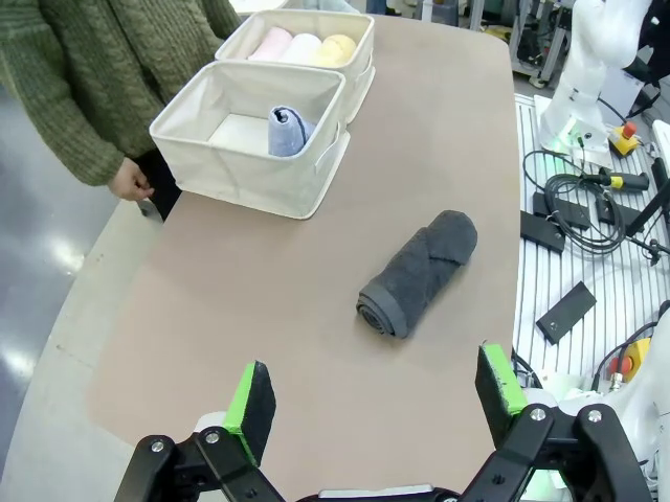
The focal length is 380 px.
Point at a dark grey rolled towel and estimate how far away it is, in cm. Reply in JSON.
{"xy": [420, 275], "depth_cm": 47.1}
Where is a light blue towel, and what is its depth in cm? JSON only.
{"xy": [285, 131], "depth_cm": 46.1}
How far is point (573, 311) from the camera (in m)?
0.640
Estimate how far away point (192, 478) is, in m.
0.090
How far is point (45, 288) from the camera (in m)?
1.556
